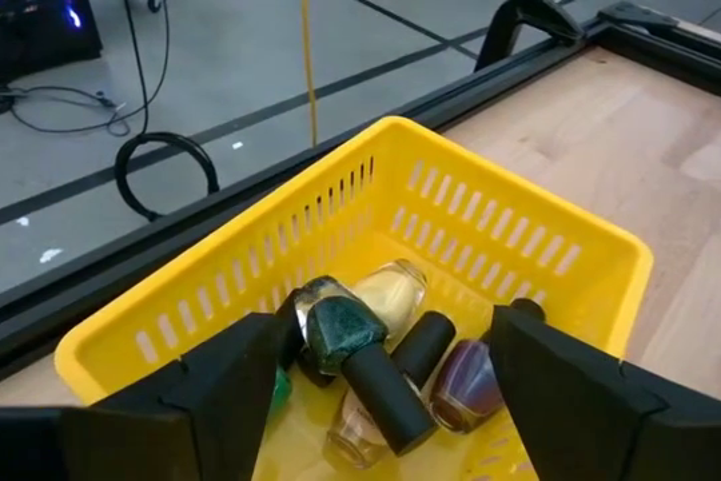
How big is the gap between the gripper tips and the yellow tray located at (473,201)?
=> 9 centimeters
Specify the displacement of the fingertips to the yellow basket located at (498,219), resolved along the gripper's left-right, up-down and forward-back axes.
=> right 5 centimeters, then up 1 centimeter, then forward 7 centimeters
